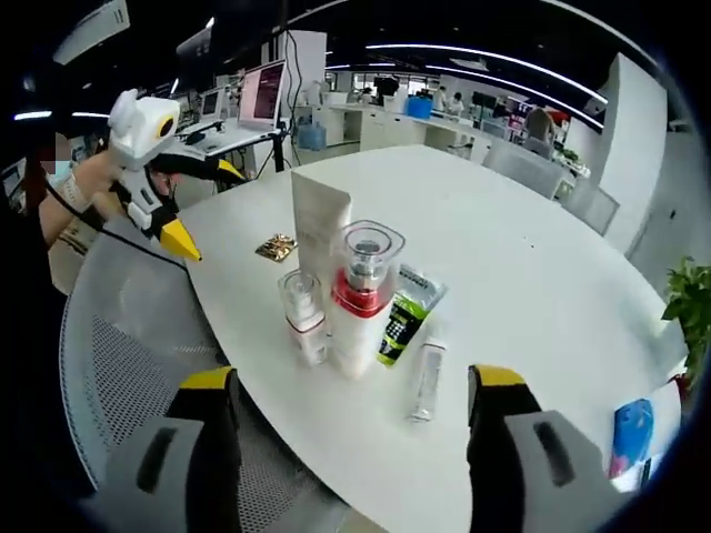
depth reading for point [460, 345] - 25.8 centimeters.
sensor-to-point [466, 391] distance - 21.2 centimeters.
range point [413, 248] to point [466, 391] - 25.5 centimeters.
